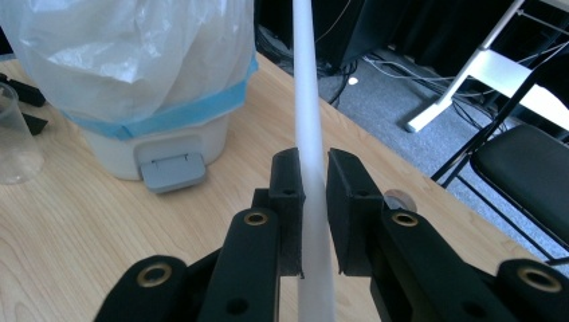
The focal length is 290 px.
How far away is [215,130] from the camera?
0.34m

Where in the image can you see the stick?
[309,134]

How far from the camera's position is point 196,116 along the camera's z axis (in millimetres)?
290

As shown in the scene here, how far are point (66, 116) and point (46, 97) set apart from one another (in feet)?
0.10

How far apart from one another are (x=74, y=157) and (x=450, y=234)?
0.49 metres

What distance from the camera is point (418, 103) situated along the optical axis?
171.4 centimetres

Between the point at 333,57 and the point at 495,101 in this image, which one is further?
the point at 495,101

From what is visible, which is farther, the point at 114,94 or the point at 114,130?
the point at 114,130

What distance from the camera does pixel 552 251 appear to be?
1.18 m

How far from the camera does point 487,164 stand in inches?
31.10

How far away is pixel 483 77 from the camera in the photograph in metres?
1.51

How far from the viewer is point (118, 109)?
25.0 centimetres

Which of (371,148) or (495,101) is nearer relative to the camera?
(371,148)

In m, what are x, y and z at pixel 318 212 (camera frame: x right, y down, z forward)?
(0.012, 0.018, 0.101)

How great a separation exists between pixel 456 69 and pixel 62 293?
2.18 meters

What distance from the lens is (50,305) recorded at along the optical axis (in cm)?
25.4

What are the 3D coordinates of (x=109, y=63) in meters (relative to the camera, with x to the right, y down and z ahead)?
(-0.126, -0.070, 0.208)

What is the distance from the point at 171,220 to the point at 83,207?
0.309 ft
